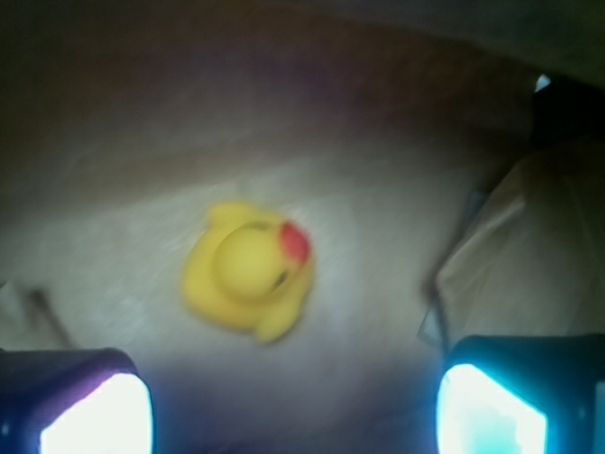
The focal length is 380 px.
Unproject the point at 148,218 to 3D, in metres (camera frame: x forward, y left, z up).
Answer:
(0.108, 0.045, 0.003)

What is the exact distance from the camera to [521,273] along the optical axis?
117mm

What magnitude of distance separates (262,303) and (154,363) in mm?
34

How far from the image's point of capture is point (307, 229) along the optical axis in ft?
0.371

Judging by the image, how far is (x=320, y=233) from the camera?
11.4 centimetres

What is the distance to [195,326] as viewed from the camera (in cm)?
10.3

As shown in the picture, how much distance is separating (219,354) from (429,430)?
2.49 inches

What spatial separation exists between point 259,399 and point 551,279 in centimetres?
9.5

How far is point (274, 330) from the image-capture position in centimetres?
10.4

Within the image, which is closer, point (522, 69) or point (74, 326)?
point (74, 326)

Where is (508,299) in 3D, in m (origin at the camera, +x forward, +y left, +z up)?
(0.115, -0.062, -0.022)

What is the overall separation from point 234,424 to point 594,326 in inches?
4.45

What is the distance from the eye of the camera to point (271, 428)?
10.0 centimetres

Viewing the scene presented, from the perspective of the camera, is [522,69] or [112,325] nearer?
[112,325]

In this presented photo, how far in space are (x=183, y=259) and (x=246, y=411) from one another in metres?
0.046

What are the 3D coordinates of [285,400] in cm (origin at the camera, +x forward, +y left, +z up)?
(10.2, 0.5, -4.8)

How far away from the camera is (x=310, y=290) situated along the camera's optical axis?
110 mm

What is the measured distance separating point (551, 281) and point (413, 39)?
91 millimetres

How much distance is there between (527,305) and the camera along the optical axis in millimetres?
115

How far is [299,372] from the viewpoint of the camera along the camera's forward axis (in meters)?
0.105
